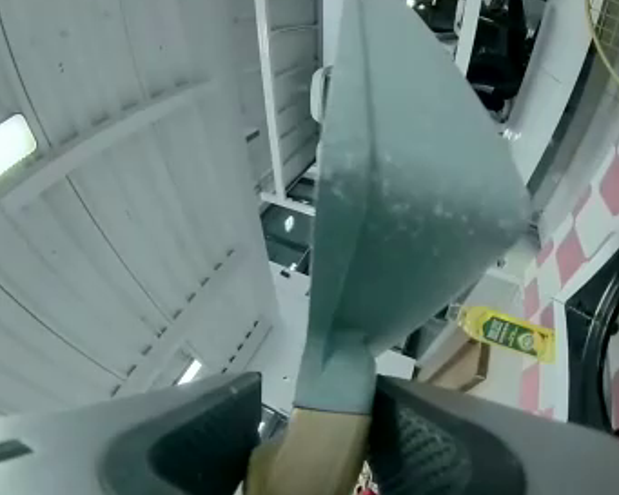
### how far is it the handle at (293, 492) to pixel (233, 341)
Options: 453 cm | 206 cm | 94 cm | 43 cm
453 cm

### Give me the depth of pixel (233, 341).
Options: 419 cm | 885 cm | 3946 cm | 1869 cm
419 cm

### How far apart are pixel (167, 330) and pixel (492, 77) in real space, point to point?
Options: 344 cm | 168 cm
344 cm

